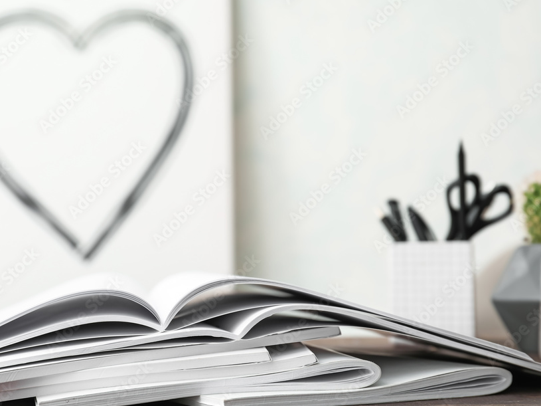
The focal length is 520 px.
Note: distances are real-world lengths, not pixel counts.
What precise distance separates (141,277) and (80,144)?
27 cm

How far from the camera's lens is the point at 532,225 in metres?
0.78

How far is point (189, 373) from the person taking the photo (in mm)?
358

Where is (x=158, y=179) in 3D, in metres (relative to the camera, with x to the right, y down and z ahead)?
(-0.21, -0.04, 0.96)

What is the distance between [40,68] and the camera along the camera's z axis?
974mm

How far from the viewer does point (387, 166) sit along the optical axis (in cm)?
101

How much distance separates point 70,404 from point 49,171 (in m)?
0.70

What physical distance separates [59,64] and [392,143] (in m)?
0.65

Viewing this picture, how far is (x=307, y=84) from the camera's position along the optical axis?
3.36 ft

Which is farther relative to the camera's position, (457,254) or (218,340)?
(457,254)

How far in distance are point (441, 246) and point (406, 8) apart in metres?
0.51

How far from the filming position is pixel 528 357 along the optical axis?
0.42m

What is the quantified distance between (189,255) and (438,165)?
501 millimetres

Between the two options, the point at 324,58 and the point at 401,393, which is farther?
the point at 324,58

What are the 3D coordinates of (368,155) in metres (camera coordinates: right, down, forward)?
(0.19, -0.09, 1.01)

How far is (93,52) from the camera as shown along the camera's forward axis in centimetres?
98

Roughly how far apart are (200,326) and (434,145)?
766 millimetres

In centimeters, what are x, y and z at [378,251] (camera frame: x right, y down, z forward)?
(20, 9, 100)

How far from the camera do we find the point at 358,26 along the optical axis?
3.39 feet

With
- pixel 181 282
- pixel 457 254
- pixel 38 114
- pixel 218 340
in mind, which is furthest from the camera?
pixel 38 114

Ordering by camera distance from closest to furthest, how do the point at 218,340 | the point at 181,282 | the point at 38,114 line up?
the point at 218,340, the point at 181,282, the point at 38,114

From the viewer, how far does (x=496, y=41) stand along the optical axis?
3.38 feet

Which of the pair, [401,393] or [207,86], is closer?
[401,393]
